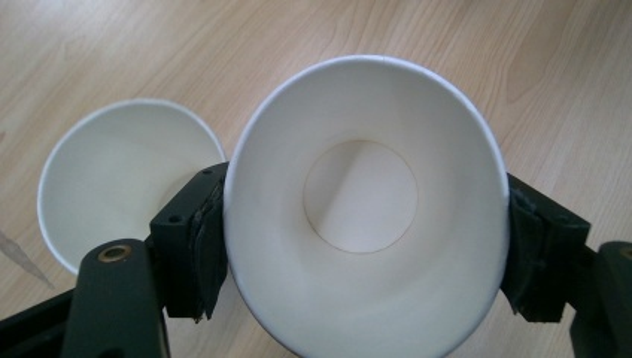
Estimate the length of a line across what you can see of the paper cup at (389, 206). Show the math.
Actual size ≈ 7.2 cm
Endpoints: (225, 206), (506, 206)
Size in the image = 506 - 225 = 281 px
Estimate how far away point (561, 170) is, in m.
0.20
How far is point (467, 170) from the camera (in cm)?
9.2
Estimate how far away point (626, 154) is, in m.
0.21
